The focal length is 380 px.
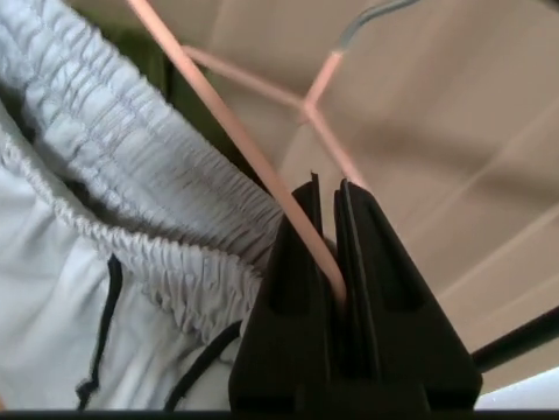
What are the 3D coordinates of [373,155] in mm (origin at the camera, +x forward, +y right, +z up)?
(527, 133, 76)

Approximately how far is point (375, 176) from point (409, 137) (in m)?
0.084

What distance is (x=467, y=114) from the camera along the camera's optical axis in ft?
1.529

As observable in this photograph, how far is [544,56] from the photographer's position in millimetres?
403

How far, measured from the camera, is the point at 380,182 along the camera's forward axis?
1.866 ft

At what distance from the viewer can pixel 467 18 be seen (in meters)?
0.372

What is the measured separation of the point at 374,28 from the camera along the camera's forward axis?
384 mm

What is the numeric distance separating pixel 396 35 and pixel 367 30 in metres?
0.032

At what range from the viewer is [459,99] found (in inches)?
17.70

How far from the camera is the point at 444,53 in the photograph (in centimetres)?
40.4

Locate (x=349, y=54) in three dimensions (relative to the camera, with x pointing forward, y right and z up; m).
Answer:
(0.407, 0.078, 0.170)

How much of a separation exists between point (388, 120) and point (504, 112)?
147 mm

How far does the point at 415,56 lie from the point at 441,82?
0.169ft

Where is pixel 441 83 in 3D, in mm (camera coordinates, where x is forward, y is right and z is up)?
(433, 192, 149)

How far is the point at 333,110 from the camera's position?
0.470 metres

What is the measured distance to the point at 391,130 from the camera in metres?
0.492
